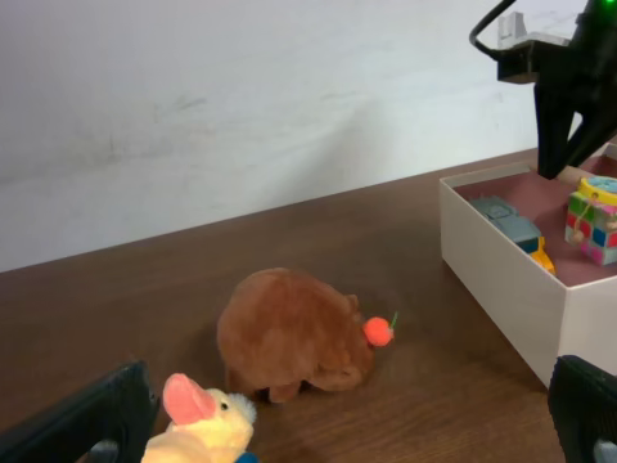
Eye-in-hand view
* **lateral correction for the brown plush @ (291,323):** left
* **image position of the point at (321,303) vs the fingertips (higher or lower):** higher
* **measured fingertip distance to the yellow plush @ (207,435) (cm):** 18.9
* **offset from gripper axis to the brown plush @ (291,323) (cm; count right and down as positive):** -4.4, 10.8
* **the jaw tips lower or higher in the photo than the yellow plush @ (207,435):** higher
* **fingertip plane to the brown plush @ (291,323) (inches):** 6.2
